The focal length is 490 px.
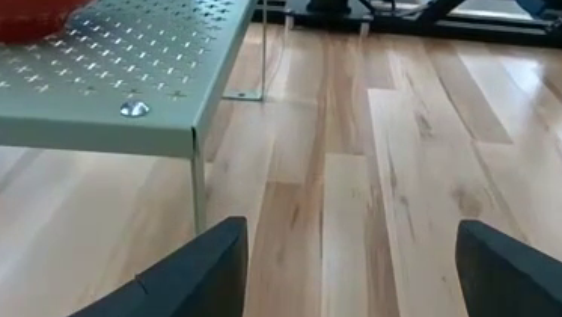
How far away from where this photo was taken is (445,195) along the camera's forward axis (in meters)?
0.369

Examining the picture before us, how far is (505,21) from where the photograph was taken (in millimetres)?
727

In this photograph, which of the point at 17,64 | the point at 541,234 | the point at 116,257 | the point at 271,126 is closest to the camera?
the point at 17,64

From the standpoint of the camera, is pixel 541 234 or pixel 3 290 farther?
pixel 541 234

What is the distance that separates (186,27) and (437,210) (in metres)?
0.220

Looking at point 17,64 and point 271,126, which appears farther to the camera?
point 271,126

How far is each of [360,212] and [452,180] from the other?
3.64 inches

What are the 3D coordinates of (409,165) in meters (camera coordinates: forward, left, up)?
(0.403, -0.108, -0.006)

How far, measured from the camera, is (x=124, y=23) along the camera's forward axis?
24.9cm

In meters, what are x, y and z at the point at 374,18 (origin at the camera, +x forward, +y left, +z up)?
(0.692, -0.134, 0.200)

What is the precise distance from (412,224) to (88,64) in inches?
9.20

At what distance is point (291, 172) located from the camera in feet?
1.274

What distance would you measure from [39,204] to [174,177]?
91 millimetres

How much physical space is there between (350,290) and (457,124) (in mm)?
251

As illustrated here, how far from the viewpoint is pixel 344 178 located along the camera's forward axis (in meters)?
0.384

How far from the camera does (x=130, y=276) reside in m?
0.291

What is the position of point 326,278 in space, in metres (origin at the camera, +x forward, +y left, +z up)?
(0.294, -0.028, -0.072)

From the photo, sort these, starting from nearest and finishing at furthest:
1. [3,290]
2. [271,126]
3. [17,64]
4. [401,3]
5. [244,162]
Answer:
[17,64] < [3,290] < [244,162] < [271,126] < [401,3]

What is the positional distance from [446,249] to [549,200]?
0.376 ft

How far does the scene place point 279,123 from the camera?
1.499 ft

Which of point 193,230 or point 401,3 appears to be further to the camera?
point 401,3

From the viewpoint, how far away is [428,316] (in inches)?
10.63

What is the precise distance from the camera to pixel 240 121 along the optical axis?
1.499ft
